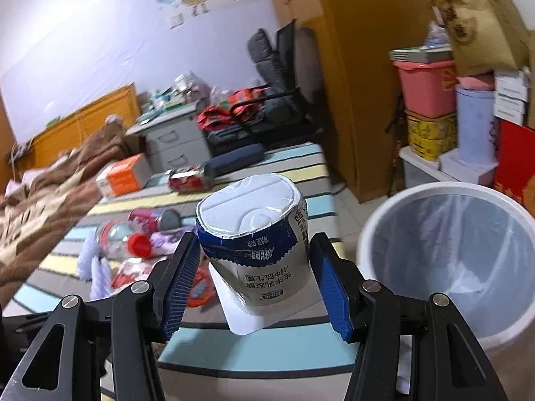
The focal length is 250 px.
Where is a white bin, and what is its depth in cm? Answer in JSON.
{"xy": [459, 240], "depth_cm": 26.2}
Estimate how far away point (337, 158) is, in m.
1.139
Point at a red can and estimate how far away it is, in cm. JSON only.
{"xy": [198, 177], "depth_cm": 45.5}
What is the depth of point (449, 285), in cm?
27.2
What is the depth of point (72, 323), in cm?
5.0
